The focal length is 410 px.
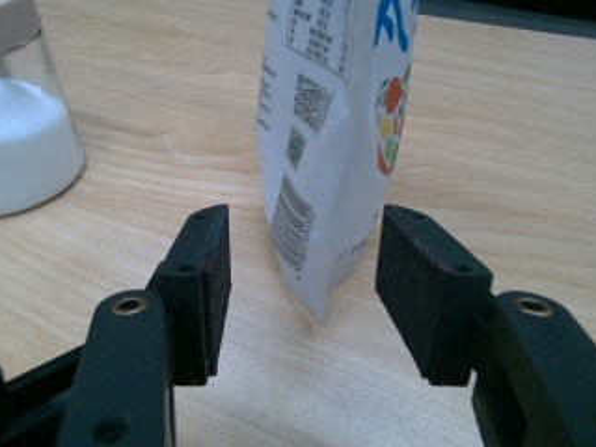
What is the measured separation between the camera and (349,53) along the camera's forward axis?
0.112m

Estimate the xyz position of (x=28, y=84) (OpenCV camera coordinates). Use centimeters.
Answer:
(-11.9, -6.2, 17.1)

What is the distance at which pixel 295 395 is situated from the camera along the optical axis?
0.457 feet

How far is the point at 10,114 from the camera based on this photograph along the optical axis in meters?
0.168

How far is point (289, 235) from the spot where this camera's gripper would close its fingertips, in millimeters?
44

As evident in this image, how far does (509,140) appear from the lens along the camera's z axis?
27.5cm

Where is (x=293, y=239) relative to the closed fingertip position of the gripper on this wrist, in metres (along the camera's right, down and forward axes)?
(-0.003, -0.001, 0.042)

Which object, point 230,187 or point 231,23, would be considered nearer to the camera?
point 230,187

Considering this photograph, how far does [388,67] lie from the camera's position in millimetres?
117

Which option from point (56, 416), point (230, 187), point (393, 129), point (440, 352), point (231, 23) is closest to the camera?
point (56, 416)

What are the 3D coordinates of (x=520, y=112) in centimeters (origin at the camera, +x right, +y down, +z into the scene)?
(16.2, -8.1, 30.5)

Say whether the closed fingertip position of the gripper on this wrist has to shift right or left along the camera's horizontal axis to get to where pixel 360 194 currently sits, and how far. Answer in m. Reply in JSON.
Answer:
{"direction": "right", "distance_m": 0.019}

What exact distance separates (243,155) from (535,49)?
0.330 m

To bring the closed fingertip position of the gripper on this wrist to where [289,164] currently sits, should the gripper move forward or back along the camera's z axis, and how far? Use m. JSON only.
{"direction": "forward", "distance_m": 0.039}

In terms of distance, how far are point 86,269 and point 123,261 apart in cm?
1.6

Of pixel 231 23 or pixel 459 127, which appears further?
pixel 231 23

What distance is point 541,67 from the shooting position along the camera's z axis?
0.369m

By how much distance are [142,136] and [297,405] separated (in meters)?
0.192

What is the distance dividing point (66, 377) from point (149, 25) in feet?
1.384

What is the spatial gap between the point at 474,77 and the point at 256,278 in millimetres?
279

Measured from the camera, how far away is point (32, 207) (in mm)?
196

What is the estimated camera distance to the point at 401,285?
0.301 feet

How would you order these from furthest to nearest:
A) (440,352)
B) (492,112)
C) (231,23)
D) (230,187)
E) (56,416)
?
(231,23) → (492,112) → (230,187) → (440,352) → (56,416)

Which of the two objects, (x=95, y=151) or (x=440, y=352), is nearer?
(x=440, y=352)

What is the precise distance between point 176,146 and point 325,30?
15.2 centimetres

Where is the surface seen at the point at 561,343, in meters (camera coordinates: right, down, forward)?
(0.039, 0.018, 0.062)

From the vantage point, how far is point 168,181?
0.725ft
